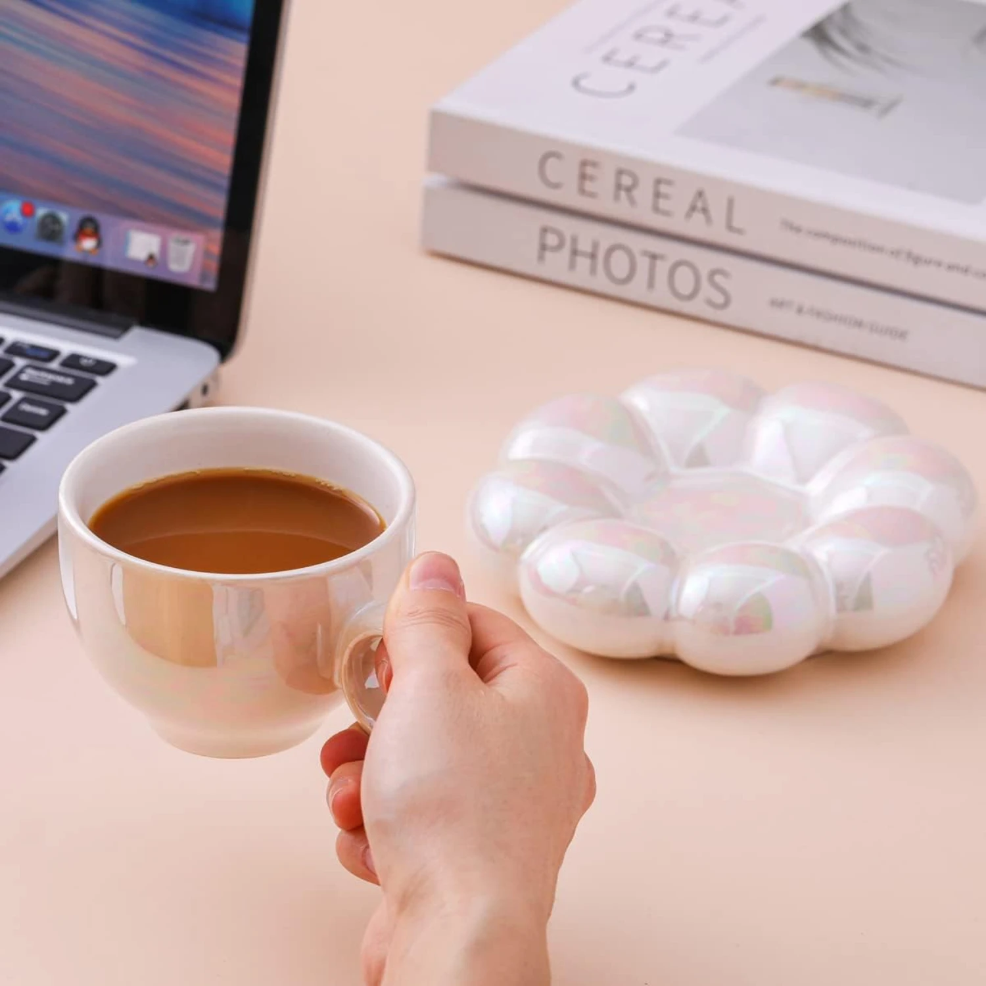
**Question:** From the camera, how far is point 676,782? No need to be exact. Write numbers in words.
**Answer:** sixty-three centimetres

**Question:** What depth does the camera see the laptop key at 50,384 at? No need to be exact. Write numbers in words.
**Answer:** seventy-five centimetres

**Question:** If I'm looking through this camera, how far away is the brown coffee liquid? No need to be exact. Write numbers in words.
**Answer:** fifty-seven centimetres

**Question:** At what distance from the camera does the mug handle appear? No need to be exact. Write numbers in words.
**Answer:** fifty-five centimetres

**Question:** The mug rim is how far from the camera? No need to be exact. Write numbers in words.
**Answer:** fifty-three centimetres

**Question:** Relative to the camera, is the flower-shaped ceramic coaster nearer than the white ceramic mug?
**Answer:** no

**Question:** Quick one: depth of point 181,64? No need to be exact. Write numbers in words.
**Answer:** seventy-five centimetres

